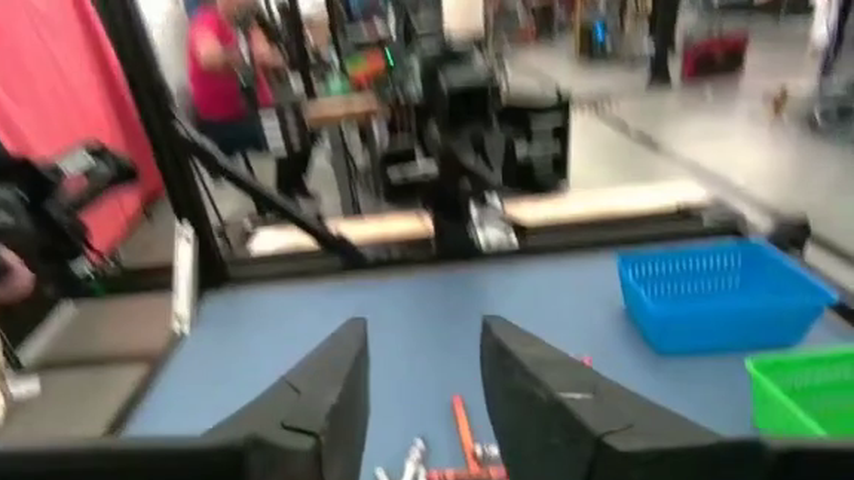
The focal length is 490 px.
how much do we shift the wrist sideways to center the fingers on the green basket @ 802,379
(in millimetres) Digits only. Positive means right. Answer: +320
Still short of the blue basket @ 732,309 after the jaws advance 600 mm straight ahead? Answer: no
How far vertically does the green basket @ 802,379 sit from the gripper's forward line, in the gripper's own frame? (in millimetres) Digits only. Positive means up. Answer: -157
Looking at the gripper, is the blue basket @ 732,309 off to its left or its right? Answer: right
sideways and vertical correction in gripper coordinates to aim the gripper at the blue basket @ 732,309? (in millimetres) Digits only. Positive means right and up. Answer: (+308, -131)
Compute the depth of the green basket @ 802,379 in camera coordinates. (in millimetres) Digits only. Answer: 370
